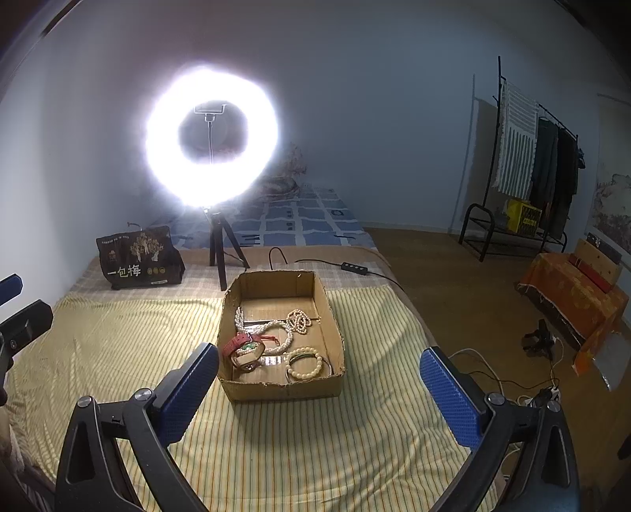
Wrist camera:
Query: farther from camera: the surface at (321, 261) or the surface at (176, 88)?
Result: the surface at (321, 261)
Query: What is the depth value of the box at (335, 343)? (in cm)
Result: 35.7 cm
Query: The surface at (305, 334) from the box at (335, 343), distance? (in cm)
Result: 8.4 cm
